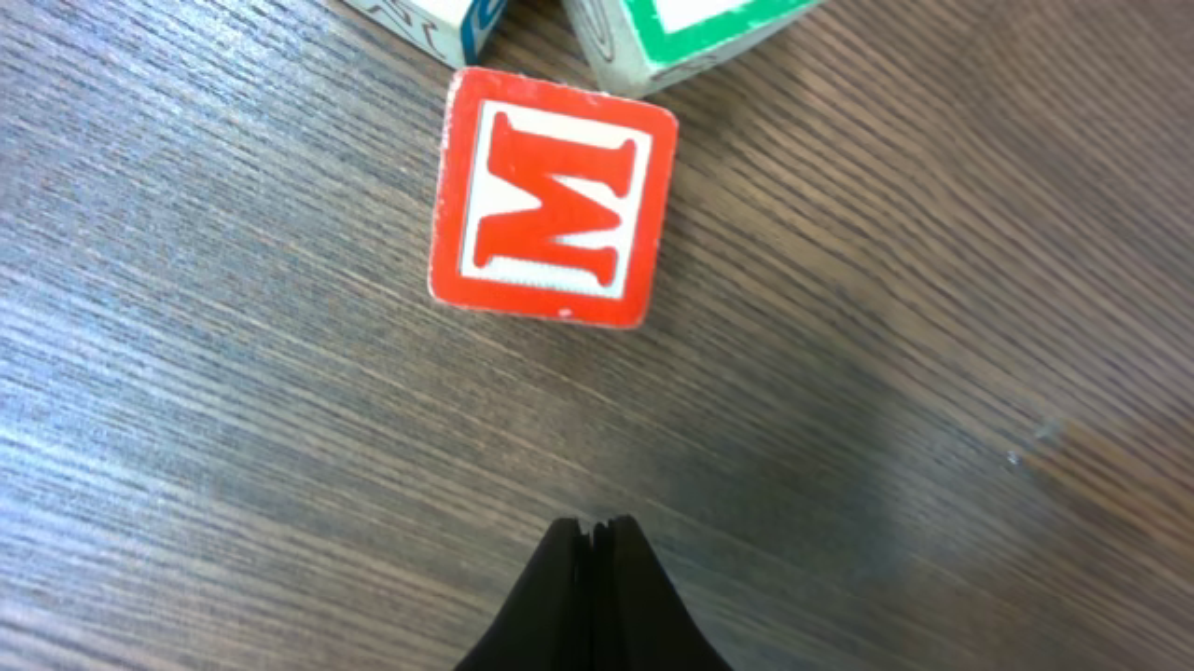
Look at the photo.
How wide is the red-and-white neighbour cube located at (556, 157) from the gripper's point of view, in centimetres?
Best guess: 3.0 cm.
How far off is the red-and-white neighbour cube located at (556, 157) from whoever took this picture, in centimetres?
Depth: 7.9 cm.
